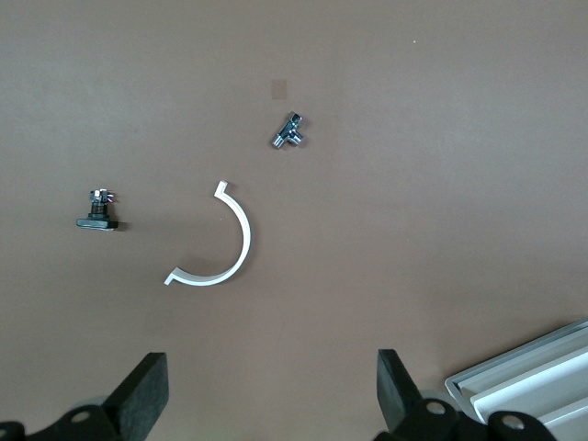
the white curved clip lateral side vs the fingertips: Left.
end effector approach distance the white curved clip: 41.6 cm.
